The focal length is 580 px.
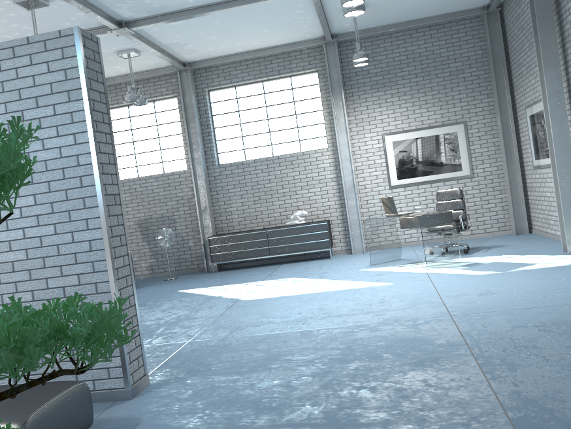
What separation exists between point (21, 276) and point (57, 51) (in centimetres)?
155

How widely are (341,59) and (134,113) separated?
14.0ft

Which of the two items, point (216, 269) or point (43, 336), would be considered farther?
point (216, 269)

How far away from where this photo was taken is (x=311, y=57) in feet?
35.5

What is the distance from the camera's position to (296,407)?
3.30 m

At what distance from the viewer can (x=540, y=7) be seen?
7.24 metres

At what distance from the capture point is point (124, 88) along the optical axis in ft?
37.4

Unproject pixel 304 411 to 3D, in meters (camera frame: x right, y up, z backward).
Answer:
(0.10, -1.09, -3.23)

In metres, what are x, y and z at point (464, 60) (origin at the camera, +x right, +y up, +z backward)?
(3.19, 2.75, -10.39)

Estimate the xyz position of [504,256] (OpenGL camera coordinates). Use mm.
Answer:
(2945, -565, -7870)

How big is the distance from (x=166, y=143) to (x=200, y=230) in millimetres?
1960

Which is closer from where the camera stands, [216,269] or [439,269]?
[439,269]

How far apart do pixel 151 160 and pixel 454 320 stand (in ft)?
26.8

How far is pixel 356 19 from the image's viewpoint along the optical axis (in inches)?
357

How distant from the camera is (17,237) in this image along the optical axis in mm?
3925

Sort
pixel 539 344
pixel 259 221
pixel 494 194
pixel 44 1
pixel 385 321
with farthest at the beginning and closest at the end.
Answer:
pixel 259 221
pixel 494 194
pixel 44 1
pixel 385 321
pixel 539 344

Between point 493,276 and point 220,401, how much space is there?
4017 millimetres

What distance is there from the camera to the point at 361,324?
5110 millimetres

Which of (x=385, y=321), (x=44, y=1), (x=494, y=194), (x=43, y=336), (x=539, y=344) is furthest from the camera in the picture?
(x=494, y=194)

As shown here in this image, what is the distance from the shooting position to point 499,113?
1006 centimetres

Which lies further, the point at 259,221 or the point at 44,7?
the point at 259,221

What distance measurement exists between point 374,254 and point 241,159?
3.74 m

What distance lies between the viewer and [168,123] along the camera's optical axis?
11510 mm
